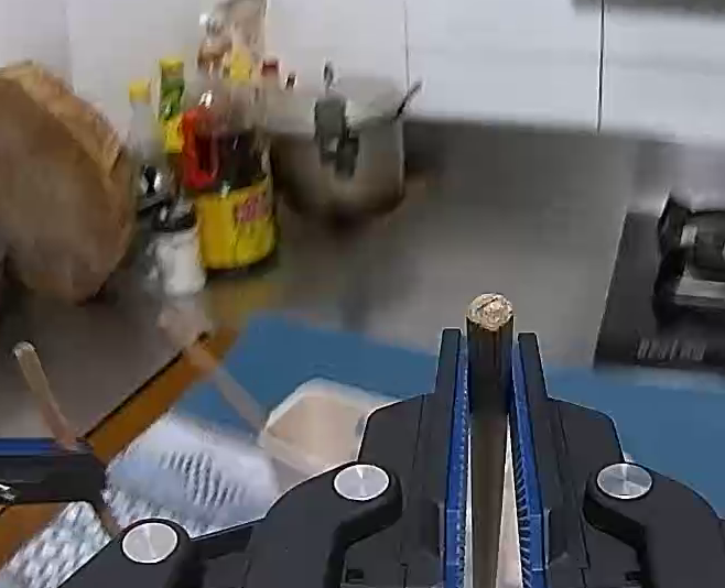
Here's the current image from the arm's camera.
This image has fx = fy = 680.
I'd like the distance from the camera to pixel (75, 403). A rough figure will do. Say it as you would aloud.
sixty-eight centimetres
I need to know which of pixel (491, 22) and pixel (233, 327) is farther from the camera.
pixel (491, 22)
Find which of pixel (453, 76) and pixel (299, 303) lies farther from the camera.
pixel (453, 76)
